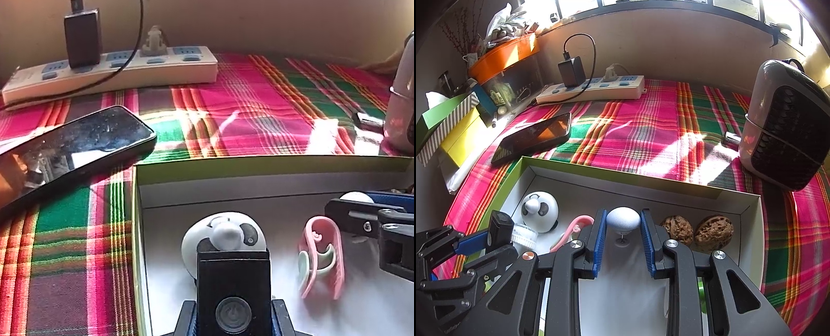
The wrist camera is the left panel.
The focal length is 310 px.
Need the farther of the round power button seen at (234,315) and point (90,287) from the camera.
=> Point (90,287)
Compute the depth of the round white panda-faced toy seen at (222,234) in camera coordinates. (in centimeters)
=> Roughly 14.7 cm
Which is further off, point (14,157) or point (39,14)?
=> Point (39,14)
Point (34,98) — depth? (in centimeters)
=> Roughly 30.8 cm
Depth-wise, point (106,135) or point (255,279): which comes first?
=> Point (255,279)
How far away does point (145,218) sit from the point where this was shot? (in centimeters)
=> Roughly 18.1 cm
Find the real distance, not the image one, between the round white panda-faced toy seen at (222,234) and the round power button seen at (234,315). (in centimeters)
=> Roughly 5.2 cm
